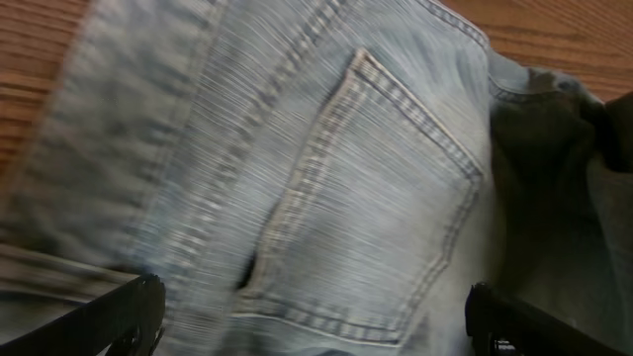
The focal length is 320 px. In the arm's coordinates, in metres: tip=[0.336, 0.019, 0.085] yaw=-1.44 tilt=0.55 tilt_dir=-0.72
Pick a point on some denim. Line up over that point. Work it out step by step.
Denim: pixel (300, 154)
Spot straight below the gripper: (251, 228)
Error right in the image ≈ 0.025 m
Error up in the image ≈ 0.038 m
Image right, in the arm's axes = (cos(yaw), sin(yaw)) = (cos(-1.44), sin(-1.44)) = (0.130, -0.991)
Image up, in the arm's axes = (-sin(yaw), cos(yaw)) = (0.991, 0.130)
Move = error right × image right + error up × image up = 0.025 × (0.130, -0.991) + 0.038 × (0.991, 0.130) = (0.041, -0.020) m
Target = tip + move = (0.336, 0.019) + (0.041, -0.020) = (0.377, -0.001) m
Distance to move = √(0.041² + (-0.020)²) = 0.046 m
Lined up already (within 0.02 m)? 0.046 ≥ 0.02, so no
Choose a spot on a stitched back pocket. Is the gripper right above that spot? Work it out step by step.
Stitched back pocket: pixel (361, 230)
Spot straight below the gripper: (251, 228)
Error right in the image ≈ 0.060 m
Error up in the image ≈ -0.005 m
Image right, in the arm's axes = (cos(yaw), sin(yaw)) = (cos(-1.44), sin(-1.44)) = (0.130, -0.991)
Image up, in the arm's axes = (-sin(yaw), cos(yaw)) = (0.991, 0.130)
Move = error right × image right + error up × image up = 0.060 × (0.130, -0.991) + (-0.005) × (0.991, 0.130) = (0.003, -0.060) m
Target = tip + move = (0.336, 0.019) + (0.003, -0.060) = (0.339, -0.041) m
Distance to move = √(0.003² + (-0.060)²) = 0.060 m
Lined up (within 0.02 m)? 0.060 ≥ 0.02, so no
